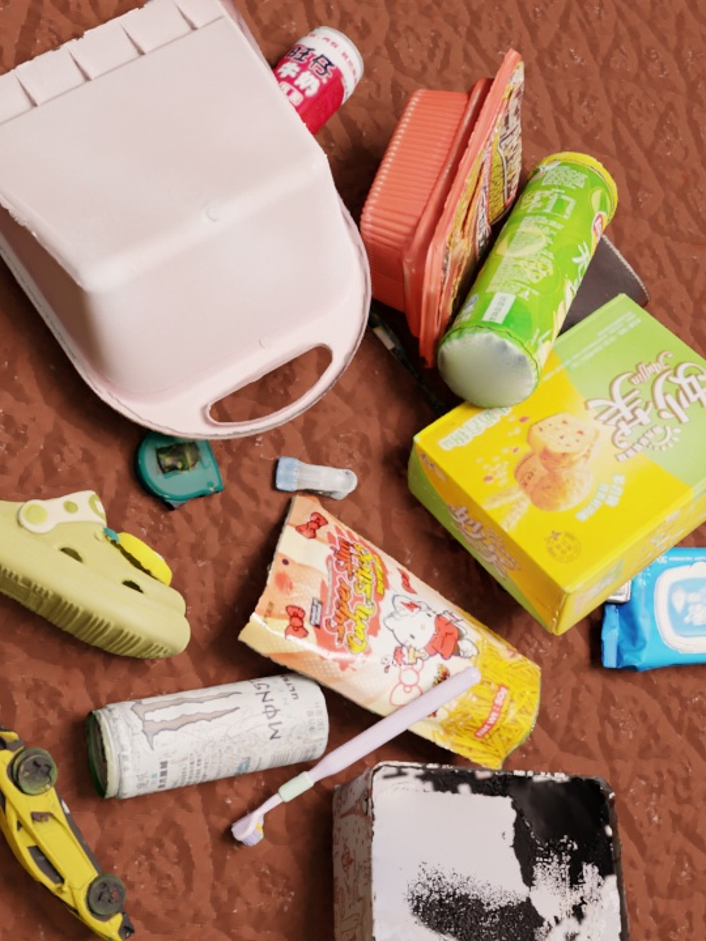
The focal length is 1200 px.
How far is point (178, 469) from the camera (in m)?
0.78
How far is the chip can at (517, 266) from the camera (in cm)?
85.3
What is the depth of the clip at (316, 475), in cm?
83.7
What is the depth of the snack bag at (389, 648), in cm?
81.2
